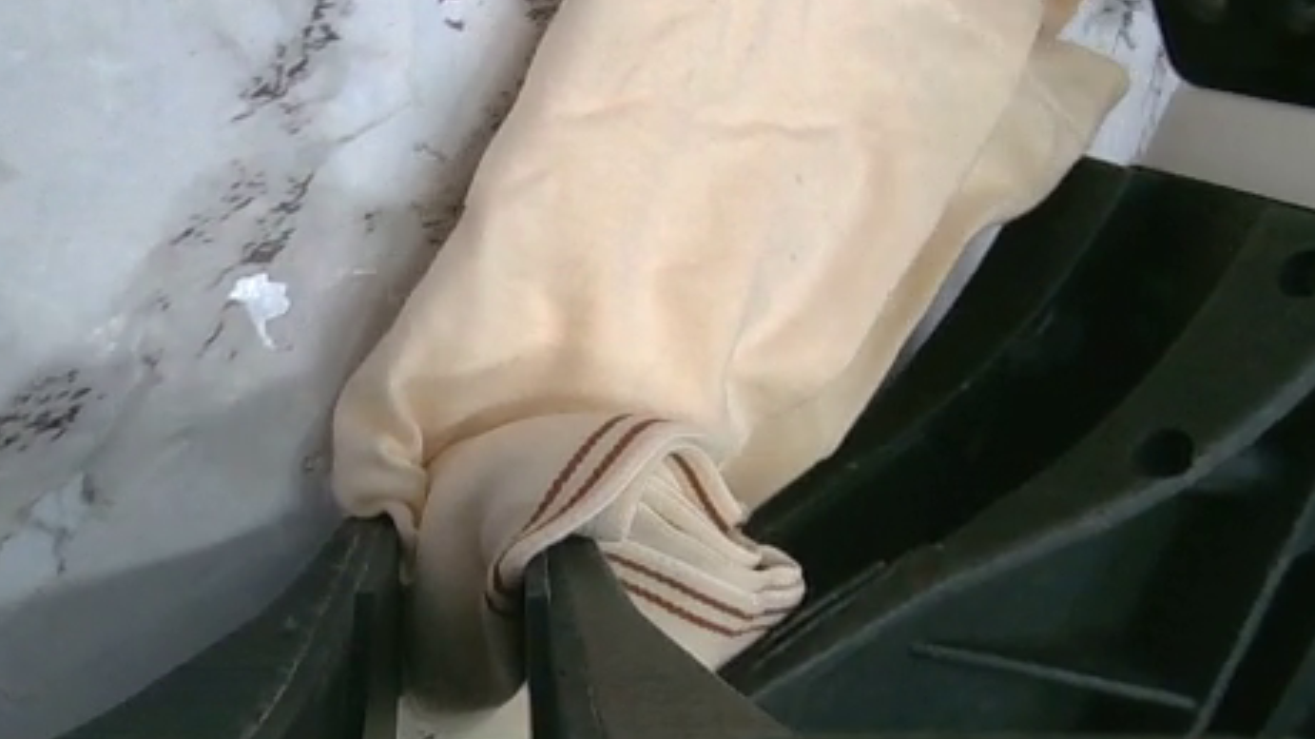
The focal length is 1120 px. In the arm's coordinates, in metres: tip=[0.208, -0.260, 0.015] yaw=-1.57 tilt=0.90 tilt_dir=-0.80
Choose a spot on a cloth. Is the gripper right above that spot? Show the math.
Cloth: at (802, 75)
Spot straight below the gripper: (404, 516)
Error right in the image ~ 0.062 m
Error up in the image ~ 0.059 m
Image right, in the arm's axes = (cos(yaw), sin(yaw)) = (cos(-1.57), sin(-1.57)) = (0.001, -1.000)
Image up, in the arm's axes = (-sin(yaw), cos(yaw)) = (1.000, 0.001)
Move = error right * image right + error up * image up = 0.062 * (0.001, -1.000) + 0.059 * (1.000, 0.001) = (0.059, -0.062) m
New position = tip + move = (0.208, -0.260) + (0.059, -0.062) = (0.267, -0.322) m
Length of the move = sqrt(0.059**2 + (-0.062)**2) = 0.086 m
Lined up (within 0.02 m)? 0.086 >= 0.02, so no
